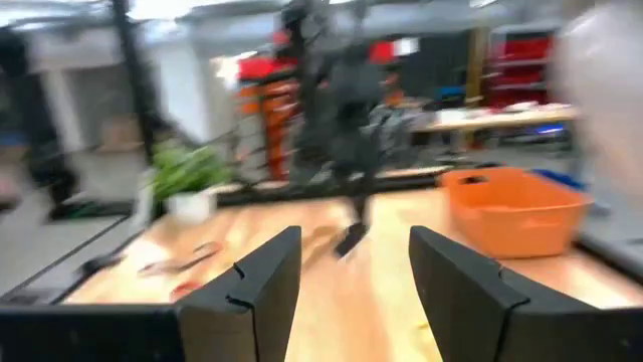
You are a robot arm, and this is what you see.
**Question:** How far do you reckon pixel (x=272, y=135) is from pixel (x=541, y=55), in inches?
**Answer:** Around 148.7 in

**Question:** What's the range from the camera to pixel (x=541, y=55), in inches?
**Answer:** Around 162.7 in

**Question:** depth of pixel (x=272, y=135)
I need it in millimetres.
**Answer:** Around 2505 mm

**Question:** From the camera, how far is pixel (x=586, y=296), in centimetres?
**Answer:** Around 36.1 cm

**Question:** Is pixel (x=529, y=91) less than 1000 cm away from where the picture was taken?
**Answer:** Yes

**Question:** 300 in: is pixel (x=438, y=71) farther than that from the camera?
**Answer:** No

